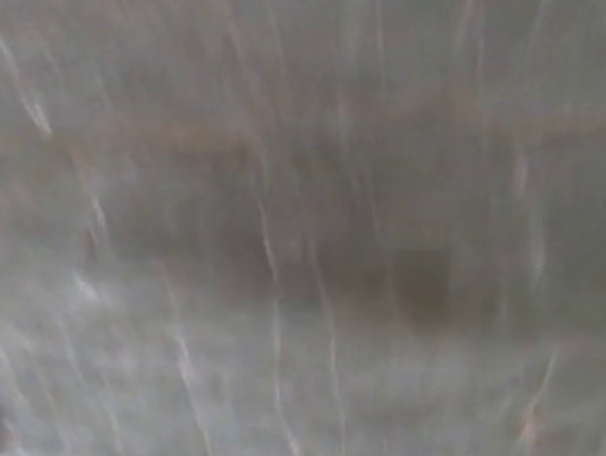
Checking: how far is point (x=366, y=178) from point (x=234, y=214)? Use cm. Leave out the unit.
2.3
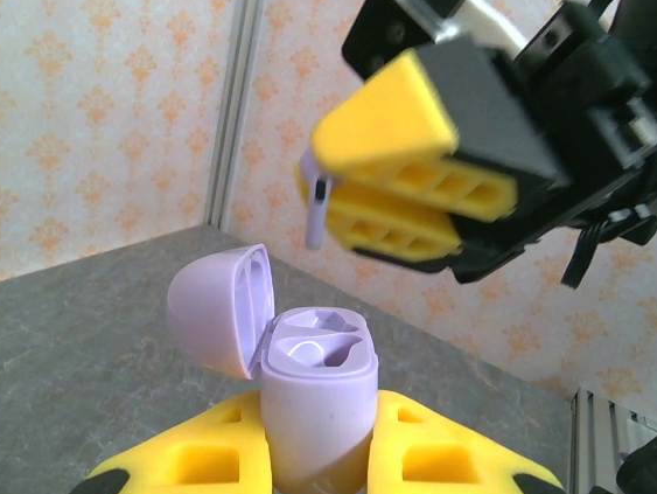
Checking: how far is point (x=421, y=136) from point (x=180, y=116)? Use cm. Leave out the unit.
74.8
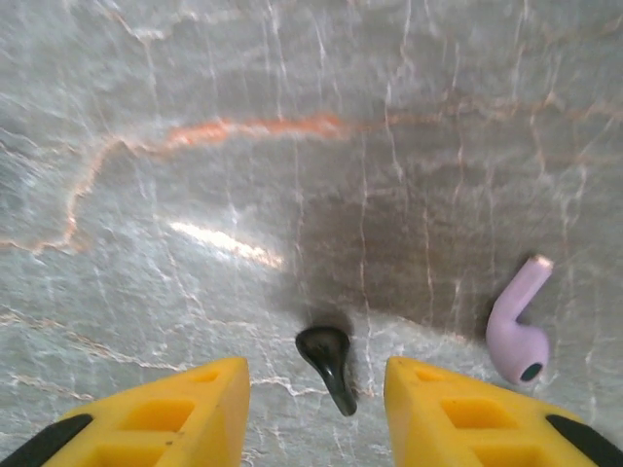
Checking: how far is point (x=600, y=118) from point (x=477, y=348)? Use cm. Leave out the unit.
6.7
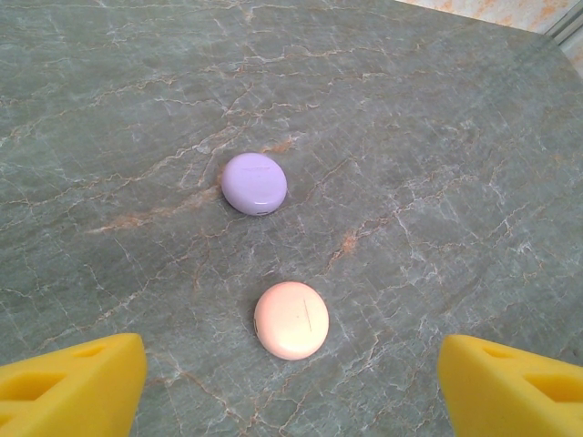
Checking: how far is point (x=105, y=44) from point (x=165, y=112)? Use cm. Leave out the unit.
7.9
